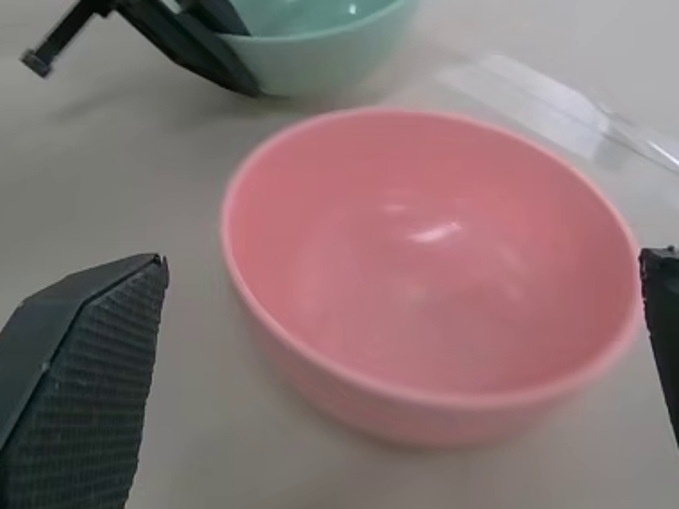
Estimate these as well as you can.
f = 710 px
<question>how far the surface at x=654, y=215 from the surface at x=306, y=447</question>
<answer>20.7 centimeters</answer>
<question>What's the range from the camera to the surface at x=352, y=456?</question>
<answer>22.5 centimeters</answer>
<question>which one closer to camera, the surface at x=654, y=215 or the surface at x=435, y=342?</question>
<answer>the surface at x=435, y=342</answer>
